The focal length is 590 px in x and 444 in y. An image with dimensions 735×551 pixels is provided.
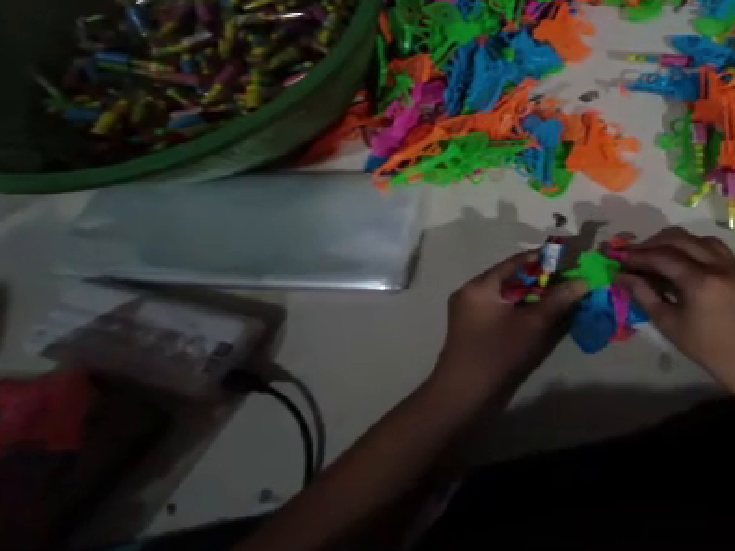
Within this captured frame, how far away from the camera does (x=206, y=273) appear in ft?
1.68

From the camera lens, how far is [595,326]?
39.9cm

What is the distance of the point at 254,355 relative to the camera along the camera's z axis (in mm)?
486

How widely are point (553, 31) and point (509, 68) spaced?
0.09m

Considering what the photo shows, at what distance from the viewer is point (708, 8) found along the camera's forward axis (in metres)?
0.42

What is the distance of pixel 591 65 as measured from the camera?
1.495 feet

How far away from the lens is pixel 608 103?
0.44m

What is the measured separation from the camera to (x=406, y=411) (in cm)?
37.1

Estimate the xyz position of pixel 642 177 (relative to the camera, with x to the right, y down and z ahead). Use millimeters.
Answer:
(204, -90, 415)

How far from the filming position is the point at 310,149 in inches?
20.28

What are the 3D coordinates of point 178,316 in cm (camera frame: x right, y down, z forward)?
(-12.0, 2.9, 49.5)

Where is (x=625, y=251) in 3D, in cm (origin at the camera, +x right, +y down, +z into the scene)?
(17.4, -1.4, 39.1)

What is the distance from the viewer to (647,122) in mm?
425
